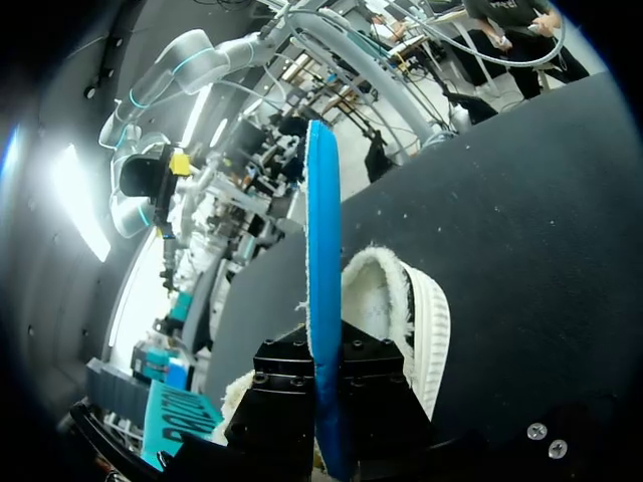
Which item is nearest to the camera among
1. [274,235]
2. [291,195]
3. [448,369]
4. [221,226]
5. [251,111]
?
[448,369]

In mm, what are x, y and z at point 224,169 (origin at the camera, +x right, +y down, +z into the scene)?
(-1233, -938, 2222)

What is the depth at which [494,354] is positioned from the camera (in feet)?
0.275

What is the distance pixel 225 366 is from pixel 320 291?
444 millimetres

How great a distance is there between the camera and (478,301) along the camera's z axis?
0.109 meters

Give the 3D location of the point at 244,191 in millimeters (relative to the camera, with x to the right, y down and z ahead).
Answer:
(-938, -636, 2235)

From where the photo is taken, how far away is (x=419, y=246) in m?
0.170

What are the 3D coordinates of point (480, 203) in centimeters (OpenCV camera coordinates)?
(12.4, -3.5, 13.7)

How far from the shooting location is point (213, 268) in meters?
1.299

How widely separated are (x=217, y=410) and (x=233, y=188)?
6.712 feet

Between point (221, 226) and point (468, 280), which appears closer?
point (468, 280)

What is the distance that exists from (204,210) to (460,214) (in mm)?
4431

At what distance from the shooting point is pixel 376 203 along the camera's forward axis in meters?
0.247

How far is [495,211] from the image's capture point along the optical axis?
0.404ft

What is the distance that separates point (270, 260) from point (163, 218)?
233mm

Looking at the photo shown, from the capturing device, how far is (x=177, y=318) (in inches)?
79.05

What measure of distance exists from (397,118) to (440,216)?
2.229 metres

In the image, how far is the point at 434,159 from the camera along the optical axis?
0.201 metres

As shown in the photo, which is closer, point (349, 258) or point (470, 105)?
point (349, 258)

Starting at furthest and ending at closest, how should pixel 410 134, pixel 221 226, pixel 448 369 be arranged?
pixel 221 226, pixel 410 134, pixel 448 369

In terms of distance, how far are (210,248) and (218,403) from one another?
454.9cm

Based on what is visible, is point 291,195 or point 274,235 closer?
point 291,195

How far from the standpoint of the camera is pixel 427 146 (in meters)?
0.765
